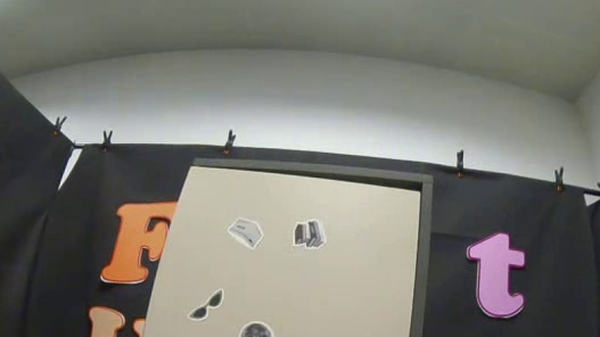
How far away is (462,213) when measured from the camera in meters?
1.165

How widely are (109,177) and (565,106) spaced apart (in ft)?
9.007

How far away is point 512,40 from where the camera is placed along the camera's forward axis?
1.817m

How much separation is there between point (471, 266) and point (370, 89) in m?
1.418

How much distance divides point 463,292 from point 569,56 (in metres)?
1.881

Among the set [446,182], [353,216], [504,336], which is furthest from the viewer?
[446,182]

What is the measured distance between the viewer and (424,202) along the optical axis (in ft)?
1.823

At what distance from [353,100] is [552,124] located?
1320mm

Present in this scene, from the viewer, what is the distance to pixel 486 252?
1.060 m

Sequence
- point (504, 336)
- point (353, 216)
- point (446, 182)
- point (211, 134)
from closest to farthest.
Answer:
point (353, 216)
point (504, 336)
point (446, 182)
point (211, 134)

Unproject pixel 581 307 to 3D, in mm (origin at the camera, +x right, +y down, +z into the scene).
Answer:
(875, 438, 808)

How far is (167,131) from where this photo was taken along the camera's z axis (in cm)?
194.4

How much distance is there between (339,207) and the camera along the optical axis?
554mm

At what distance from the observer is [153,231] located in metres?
1.115

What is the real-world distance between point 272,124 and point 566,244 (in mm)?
1541

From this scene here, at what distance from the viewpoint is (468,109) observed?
2.076m

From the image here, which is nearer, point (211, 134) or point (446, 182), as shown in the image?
point (446, 182)

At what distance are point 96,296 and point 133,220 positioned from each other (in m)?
0.313

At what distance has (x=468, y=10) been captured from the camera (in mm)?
1725

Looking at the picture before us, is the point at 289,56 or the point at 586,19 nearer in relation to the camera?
the point at 586,19

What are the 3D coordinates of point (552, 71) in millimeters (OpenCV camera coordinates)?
(1580, -842, 1919)

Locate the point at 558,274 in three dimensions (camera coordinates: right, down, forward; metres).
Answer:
(0.873, 0.360, 0.961)

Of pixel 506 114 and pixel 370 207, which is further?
pixel 506 114
